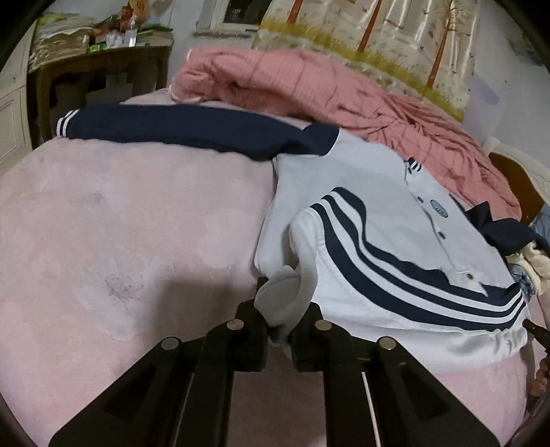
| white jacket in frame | yes |
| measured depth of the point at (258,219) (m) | 0.191 |
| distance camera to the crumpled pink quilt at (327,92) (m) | 0.477 |
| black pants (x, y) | not found |
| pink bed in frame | yes |
